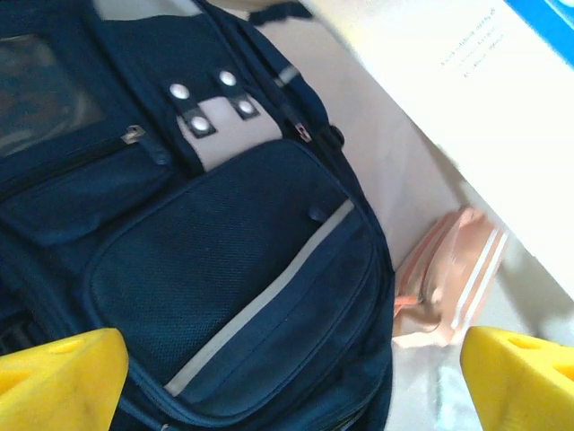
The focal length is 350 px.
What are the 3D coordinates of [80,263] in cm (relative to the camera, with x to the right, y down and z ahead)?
(-13.1, 3.1, 22.2)

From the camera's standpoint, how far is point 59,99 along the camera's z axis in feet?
0.83

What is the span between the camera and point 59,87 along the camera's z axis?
0.837 feet

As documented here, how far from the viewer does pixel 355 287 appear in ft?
1.04

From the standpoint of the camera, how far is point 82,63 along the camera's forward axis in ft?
0.89

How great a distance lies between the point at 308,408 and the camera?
261mm

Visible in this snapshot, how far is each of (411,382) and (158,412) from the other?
0.28m

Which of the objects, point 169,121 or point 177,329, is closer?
point 177,329

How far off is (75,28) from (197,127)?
119 millimetres

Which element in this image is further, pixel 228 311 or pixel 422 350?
pixel 422 350

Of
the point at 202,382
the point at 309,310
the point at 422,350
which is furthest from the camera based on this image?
the point at 422,350

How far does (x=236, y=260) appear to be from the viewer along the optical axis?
268 millimetres

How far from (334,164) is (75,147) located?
246 mm

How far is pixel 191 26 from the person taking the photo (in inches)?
13.61

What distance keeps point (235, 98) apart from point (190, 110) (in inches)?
2.20

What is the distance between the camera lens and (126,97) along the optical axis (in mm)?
279

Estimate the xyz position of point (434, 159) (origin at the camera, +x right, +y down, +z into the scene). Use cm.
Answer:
(25.7, -9.7, 61.3)

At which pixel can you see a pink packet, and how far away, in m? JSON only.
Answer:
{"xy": [448, 279], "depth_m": 0.410}
